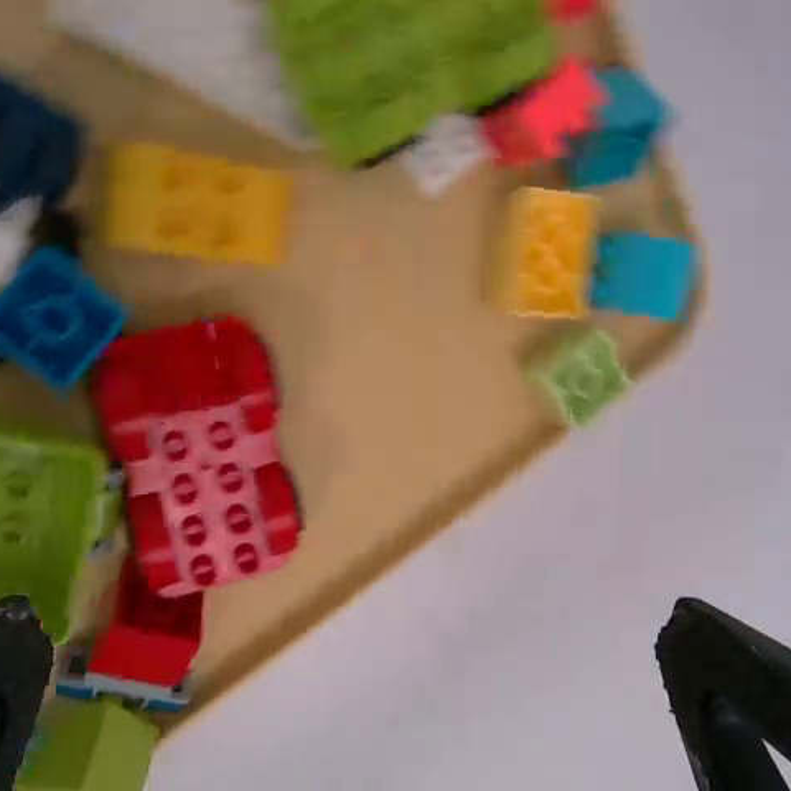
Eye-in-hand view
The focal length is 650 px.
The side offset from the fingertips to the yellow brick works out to 2.0 inches to the left.
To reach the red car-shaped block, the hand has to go left.
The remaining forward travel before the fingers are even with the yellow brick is 5.8 inches.
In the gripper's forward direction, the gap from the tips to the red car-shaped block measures 4.7 inches.
